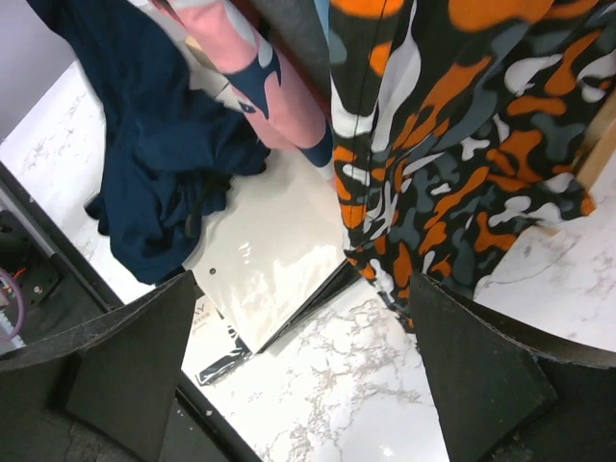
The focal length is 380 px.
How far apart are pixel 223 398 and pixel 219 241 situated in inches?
7.41

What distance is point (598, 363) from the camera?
0.064 metres

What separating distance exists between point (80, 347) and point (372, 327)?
37.5cm

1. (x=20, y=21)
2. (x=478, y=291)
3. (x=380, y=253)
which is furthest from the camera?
(x=20, y=21)

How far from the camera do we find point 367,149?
0.581ft

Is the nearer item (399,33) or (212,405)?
(399,33)

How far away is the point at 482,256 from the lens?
1.349 ft

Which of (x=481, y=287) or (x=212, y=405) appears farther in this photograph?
(x=212, y=405)

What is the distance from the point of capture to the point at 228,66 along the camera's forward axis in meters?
0.214

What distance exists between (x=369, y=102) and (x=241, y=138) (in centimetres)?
30.1

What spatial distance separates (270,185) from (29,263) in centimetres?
41.1

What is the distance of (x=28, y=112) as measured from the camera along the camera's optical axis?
2.333ft

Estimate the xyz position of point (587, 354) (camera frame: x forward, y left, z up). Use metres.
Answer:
(0.071, -0.054, -0.024)

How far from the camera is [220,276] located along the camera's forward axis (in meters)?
0.453

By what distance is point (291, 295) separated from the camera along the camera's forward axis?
1.382 ft

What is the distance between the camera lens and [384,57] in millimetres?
131

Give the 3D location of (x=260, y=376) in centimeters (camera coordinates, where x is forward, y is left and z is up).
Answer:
(44.0, 5.4, -17.0)
